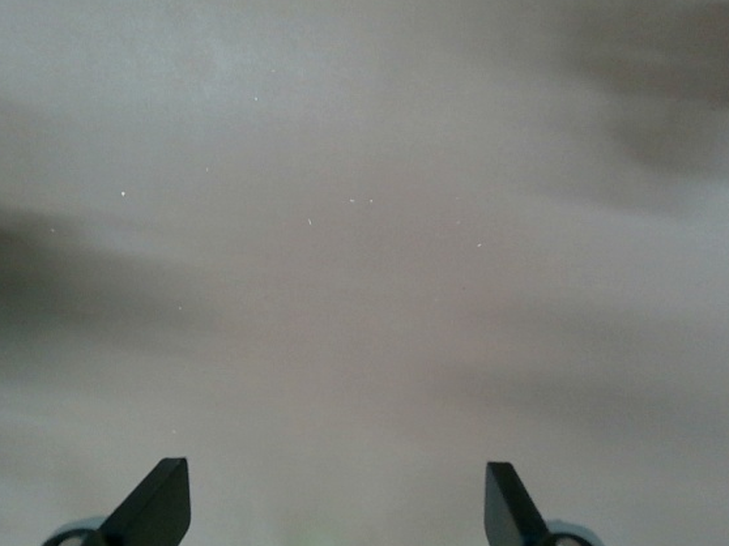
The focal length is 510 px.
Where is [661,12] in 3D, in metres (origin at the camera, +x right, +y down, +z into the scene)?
(0.297, -0.261, 0.503)

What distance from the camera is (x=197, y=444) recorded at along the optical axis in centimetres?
66.2

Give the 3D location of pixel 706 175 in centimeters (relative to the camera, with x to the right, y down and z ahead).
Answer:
(36.6, -10.4, 53.3)

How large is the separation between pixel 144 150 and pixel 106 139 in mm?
45

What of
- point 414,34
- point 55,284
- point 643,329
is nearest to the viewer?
point 414,34

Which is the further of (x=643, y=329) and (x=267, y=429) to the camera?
(x=267, y=429)

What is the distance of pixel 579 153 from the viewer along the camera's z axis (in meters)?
0.540

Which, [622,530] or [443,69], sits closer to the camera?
[443,69]

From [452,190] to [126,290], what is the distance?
1.341ft

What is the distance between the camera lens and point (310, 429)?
0.642m

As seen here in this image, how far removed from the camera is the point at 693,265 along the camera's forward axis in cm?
55.5

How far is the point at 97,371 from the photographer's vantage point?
0.649 meters

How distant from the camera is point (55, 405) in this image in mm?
666

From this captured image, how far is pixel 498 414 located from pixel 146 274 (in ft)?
1.513

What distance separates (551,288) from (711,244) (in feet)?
0.583

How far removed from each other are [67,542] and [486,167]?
51.2 cm

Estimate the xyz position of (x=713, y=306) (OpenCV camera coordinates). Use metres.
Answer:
(0.399, 0.038, 0.562)

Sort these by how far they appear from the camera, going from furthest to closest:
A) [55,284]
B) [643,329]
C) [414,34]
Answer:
[55,284] > [643,329] > [414,34]

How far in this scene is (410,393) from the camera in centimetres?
61.8

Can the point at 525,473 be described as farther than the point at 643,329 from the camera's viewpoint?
Yes

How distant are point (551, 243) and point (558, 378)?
0.165 meters

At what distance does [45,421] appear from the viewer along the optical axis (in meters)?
0.673

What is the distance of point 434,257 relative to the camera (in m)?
0.578
